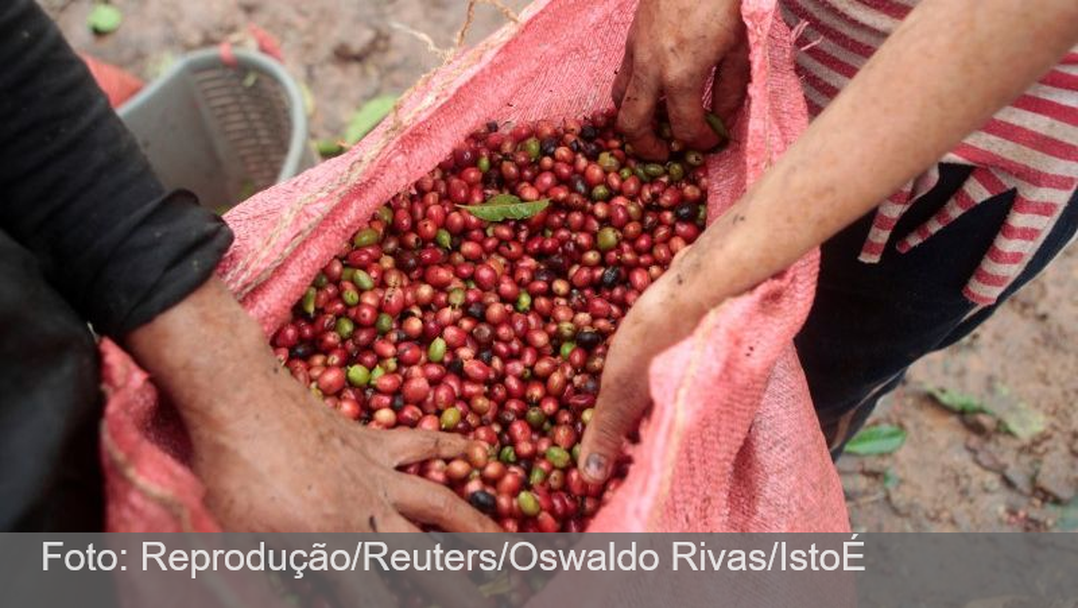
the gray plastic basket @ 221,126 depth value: 1.34 metres
